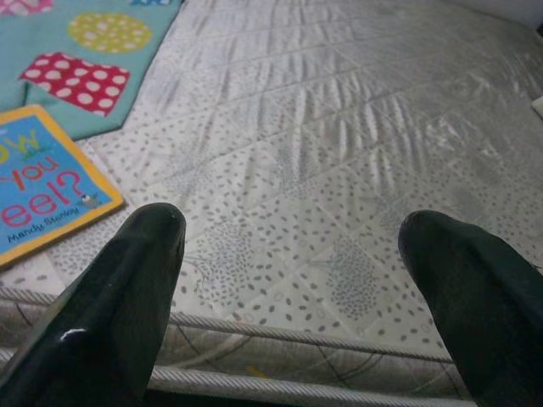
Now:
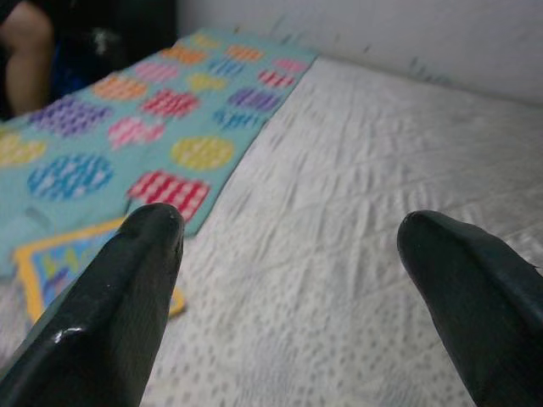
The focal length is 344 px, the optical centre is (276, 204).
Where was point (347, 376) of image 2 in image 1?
[301, 250]
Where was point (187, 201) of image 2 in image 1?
[103, 89]
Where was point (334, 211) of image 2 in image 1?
[272, 100]
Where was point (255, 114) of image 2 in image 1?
out of view
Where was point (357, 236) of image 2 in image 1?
[297, 123]
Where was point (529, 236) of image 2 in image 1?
[445, 121]
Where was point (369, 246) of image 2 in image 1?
[310, 132]
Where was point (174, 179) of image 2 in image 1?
[81, 63]
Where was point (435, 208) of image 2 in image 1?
[367, 96]
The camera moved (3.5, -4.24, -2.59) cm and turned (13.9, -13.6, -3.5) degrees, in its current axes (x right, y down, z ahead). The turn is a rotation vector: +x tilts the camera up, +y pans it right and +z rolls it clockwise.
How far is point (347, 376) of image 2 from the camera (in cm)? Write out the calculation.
Match in image 1: (301, 250)
Lens distortion: small
With the camera's turn undone = (301, 250) rotated by (-13.9, 13.6, 3.5) degrees = (385, 349)
Parallax in x = 385 - 347 = 38 px
Pixels from centre = 385 - 276 = 109 px
Depth = (focal length * move right - pixels from centre * move ahead) / parallax = (344 * 3.5 - 109 * (-2.59)) / 38 = (1204 - (-282.31)) / 38 = 1486.31 / 38 = 39.1 cm
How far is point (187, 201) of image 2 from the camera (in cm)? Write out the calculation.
Match in image 1: (103, 89)
Lens distortion: small
With the camera's turn undone = (103, 89) rotated by (-13.9, 13.6, 3.5) degrees = (206, 175)
Parallax in y = 175 - 201 = -26 px
Pixels from centre = 175 - 204 = -29 px
Depth = (focal length * move down - pixels from centre * move ahead) / parallax = (344 * (-4.24) - (-29) * (-2.59)) / (-26) = (-1458.56 - 75.11) / (-26) = -1533.67 / (-26) = 59.0 cm
